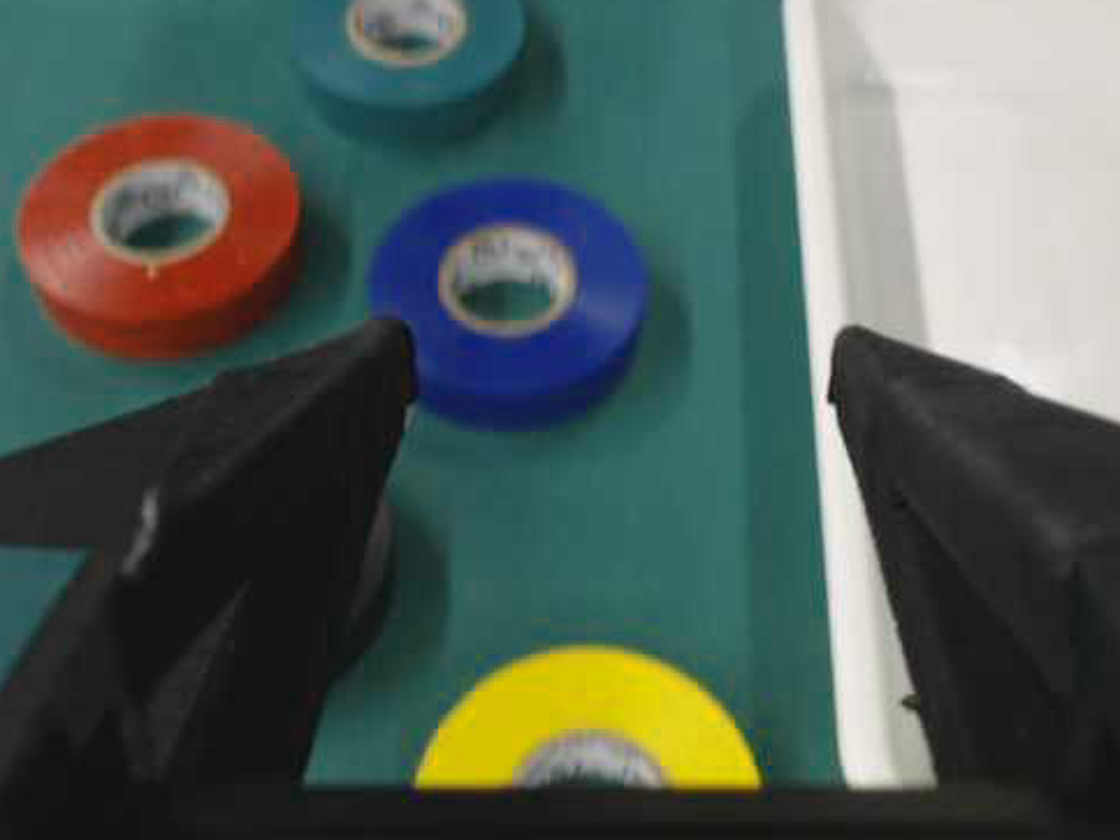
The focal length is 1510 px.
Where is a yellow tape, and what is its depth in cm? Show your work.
Position in the image: (571, 713)
Edges: (449, 716), (729, 718)
Size in pixels = √((729 − 449)² + (718 − 716)²) = 280 px
Actual size ≈ 6.1 cm
Depth = focal length × actual size / size in pixels = 1510 × 6.1 / 280 = 32.9 cm
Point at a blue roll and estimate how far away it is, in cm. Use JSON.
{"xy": [513, 374], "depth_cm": 38.5}
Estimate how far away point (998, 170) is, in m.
0.463
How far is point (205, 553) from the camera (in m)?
0.099
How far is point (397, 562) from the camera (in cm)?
36.9
